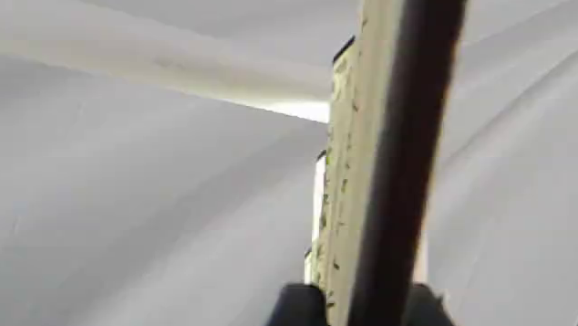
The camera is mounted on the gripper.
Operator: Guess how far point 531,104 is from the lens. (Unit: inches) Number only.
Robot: 48.7
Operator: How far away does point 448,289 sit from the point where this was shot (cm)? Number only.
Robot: 133.0
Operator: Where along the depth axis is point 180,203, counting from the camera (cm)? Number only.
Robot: 126.7
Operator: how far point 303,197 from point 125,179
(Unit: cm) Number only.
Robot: 27.2
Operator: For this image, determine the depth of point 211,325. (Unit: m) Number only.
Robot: 1.308
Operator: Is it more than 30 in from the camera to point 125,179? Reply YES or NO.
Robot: YES
